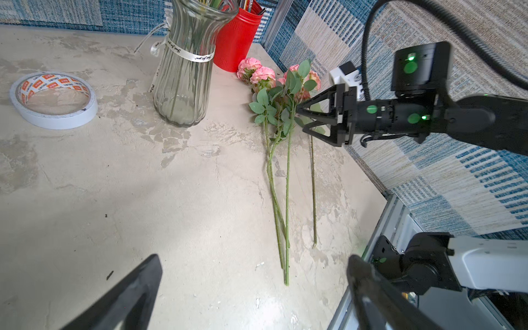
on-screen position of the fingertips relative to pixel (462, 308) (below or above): above
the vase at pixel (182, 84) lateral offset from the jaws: left by 12.0 centimetres
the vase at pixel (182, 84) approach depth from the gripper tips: 26.2 centimetres
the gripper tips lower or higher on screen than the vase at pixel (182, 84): lower
